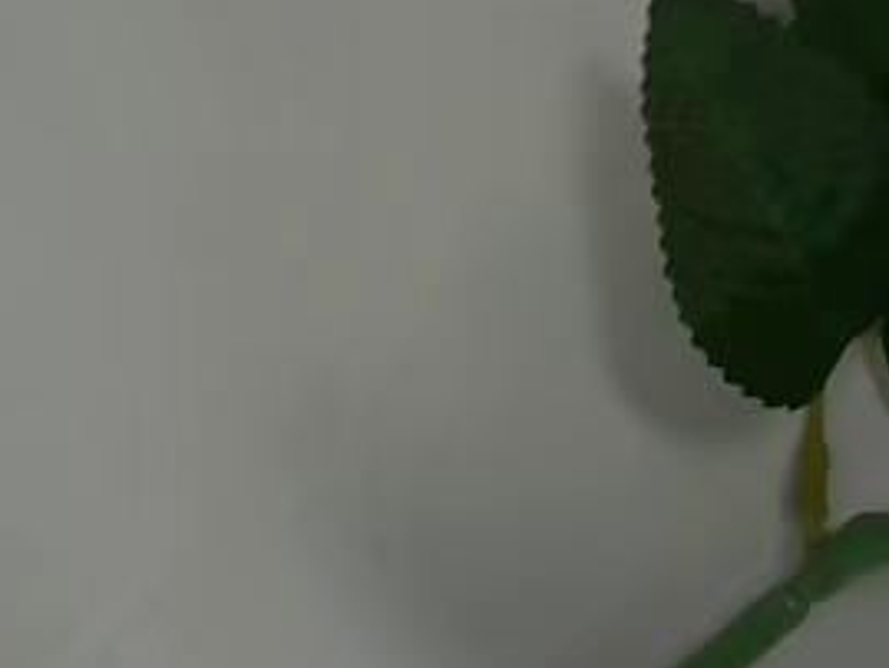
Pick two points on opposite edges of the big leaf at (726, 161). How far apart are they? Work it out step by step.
Physical size ≈ 4.0 cm
Opposite edges: (644, 79), (878, 313)
Size in pixels = √((878 - 644)² + (313 - 79)²) = 331 px
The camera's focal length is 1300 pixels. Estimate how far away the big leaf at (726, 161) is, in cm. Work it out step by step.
Depth = focal length × physical size / size in pixels = 1300 × 4.0 / 331 = 15.7 cm
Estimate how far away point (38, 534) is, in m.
0.178
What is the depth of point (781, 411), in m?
0.171
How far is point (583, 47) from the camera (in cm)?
17.4
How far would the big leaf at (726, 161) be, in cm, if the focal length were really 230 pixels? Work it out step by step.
Depth = focal length × physical size / size in pixels = 230 × 4.0 / 331 = 2.8 cm
